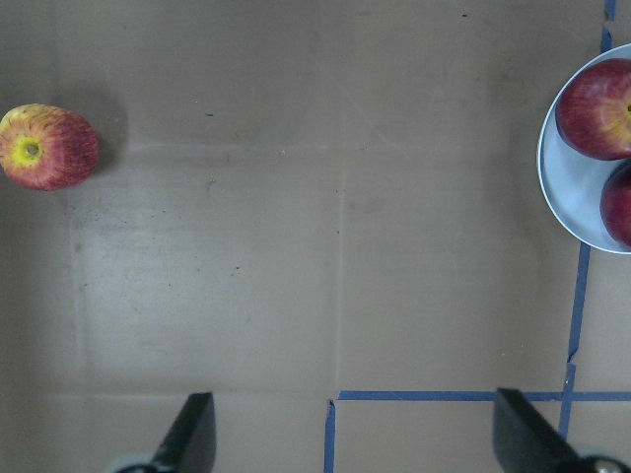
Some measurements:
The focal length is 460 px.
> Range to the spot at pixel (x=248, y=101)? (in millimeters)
402
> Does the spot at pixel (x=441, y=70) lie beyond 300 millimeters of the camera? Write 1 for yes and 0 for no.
1
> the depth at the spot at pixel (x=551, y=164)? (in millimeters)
407
